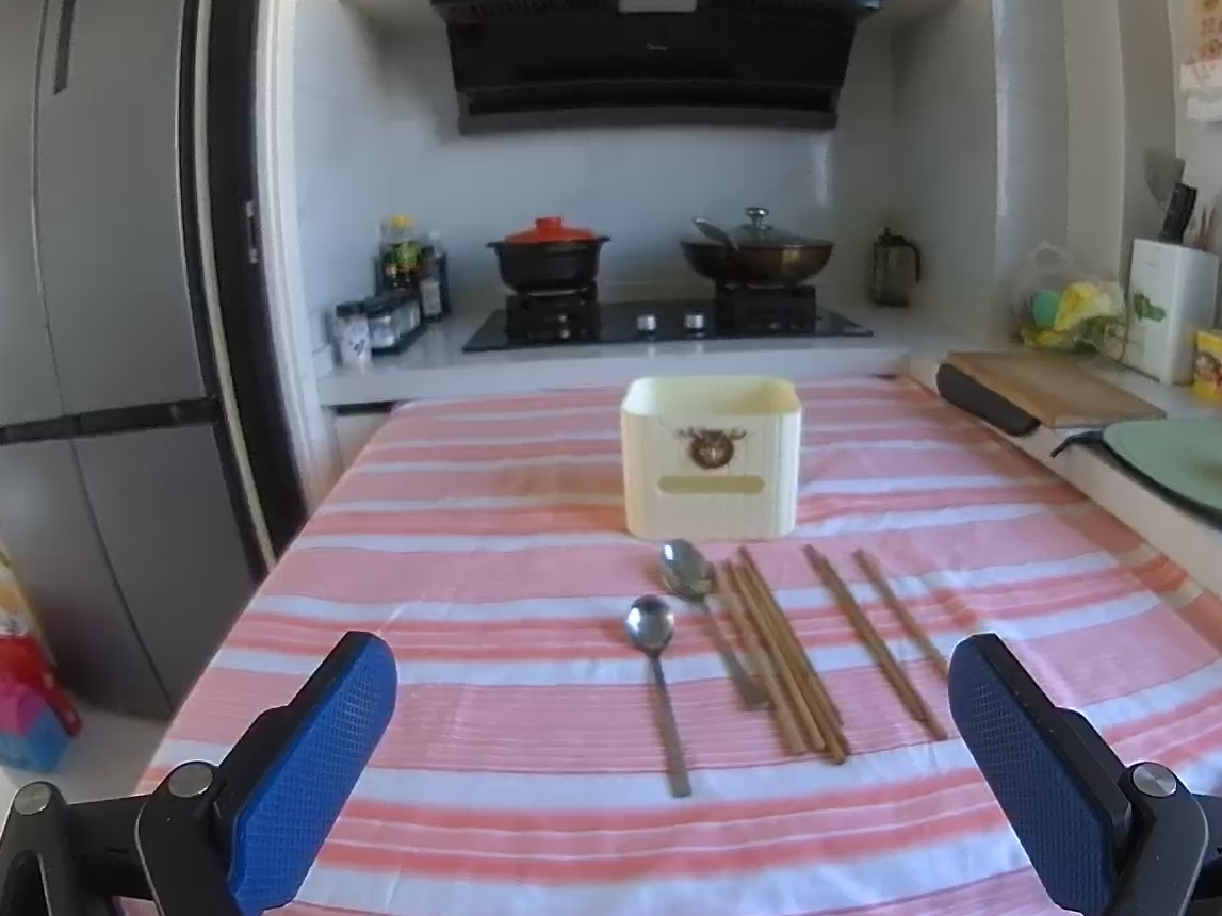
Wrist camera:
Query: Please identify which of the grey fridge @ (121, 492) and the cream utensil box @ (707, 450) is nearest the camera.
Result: The cream utensil box is nearer the lens.
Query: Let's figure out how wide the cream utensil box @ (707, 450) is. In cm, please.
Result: roughly 15.7 centimeters
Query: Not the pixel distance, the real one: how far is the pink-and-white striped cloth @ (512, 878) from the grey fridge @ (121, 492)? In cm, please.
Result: Roughly 120.7 centimeters.
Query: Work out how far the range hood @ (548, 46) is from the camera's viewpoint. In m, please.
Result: 1.189 meters or so.
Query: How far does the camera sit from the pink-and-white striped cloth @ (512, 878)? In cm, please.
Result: It's roughly 27.9 centimeters from the lens.
